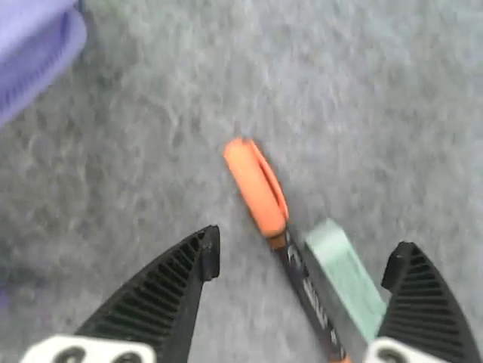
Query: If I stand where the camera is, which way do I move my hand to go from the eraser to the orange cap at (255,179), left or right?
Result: Left
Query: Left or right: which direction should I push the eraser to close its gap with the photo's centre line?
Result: Left
